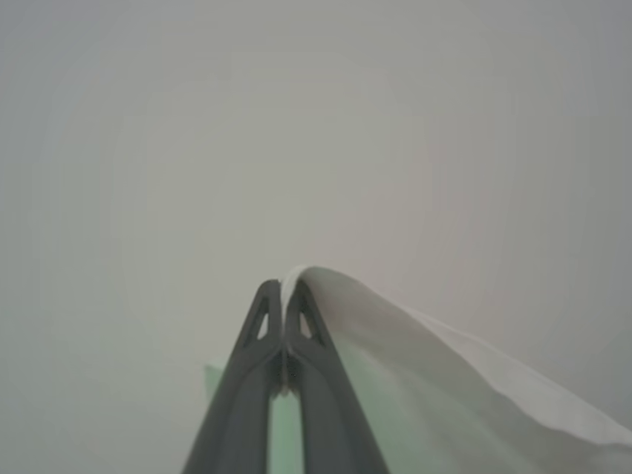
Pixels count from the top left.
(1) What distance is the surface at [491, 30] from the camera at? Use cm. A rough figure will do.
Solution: 34 cm.
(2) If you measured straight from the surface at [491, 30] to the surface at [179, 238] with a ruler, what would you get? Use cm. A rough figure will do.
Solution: 33 cm.
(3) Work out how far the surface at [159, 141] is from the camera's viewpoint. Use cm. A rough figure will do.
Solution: 19 cm.
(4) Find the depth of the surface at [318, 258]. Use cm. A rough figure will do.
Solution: 21 cm.
